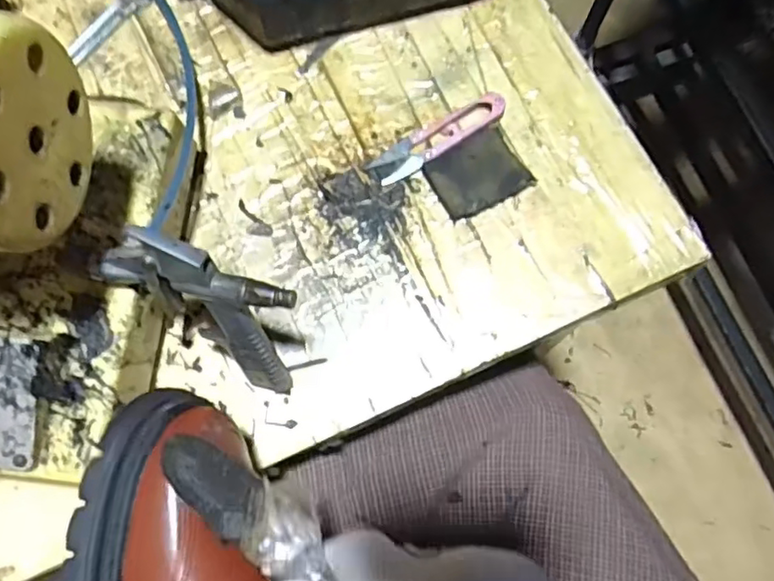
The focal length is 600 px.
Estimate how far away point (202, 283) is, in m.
0.316
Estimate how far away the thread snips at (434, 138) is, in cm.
41.1
